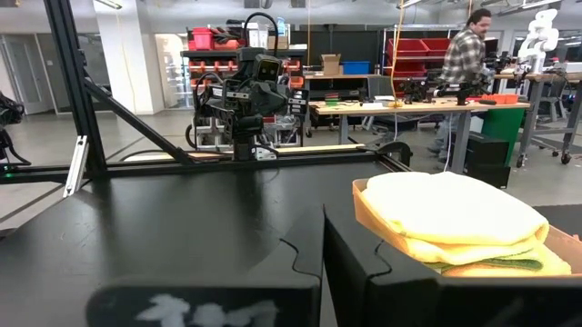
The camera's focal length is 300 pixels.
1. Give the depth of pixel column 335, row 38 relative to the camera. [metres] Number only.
4.579
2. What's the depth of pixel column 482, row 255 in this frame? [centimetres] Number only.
27.8
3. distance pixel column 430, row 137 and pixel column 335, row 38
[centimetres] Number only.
208.2
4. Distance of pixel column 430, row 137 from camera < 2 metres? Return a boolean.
False
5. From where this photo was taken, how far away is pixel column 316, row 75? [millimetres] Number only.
4356
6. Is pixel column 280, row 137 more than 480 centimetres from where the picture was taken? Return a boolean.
False
